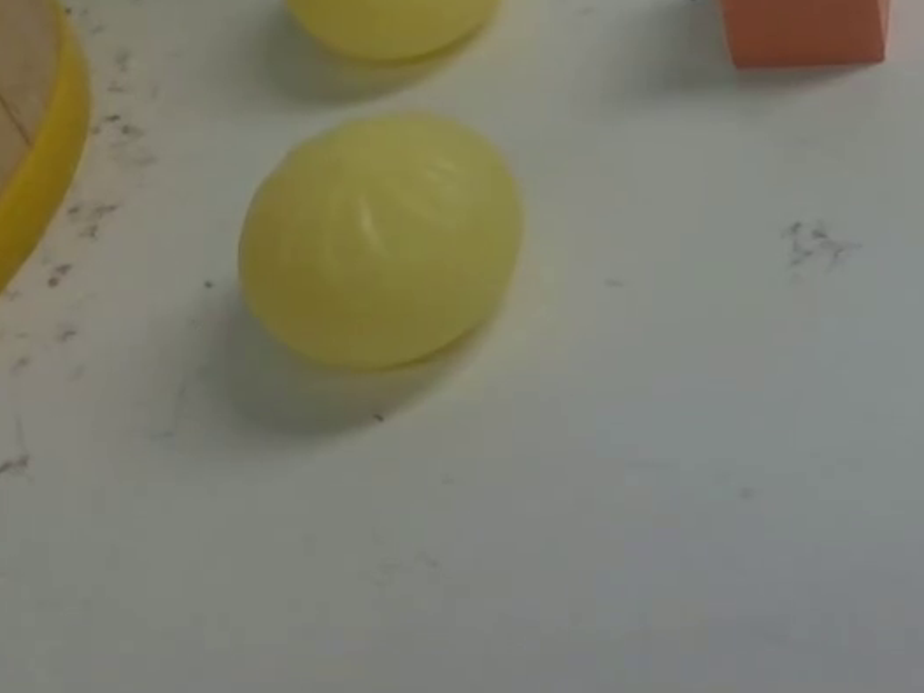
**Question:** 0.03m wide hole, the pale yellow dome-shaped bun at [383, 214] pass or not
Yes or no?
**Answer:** no

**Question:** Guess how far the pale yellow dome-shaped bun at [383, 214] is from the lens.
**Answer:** In this image, the depth of the pale yellow dome-shaped bun at [383, 214] is roughly 29.0cm.

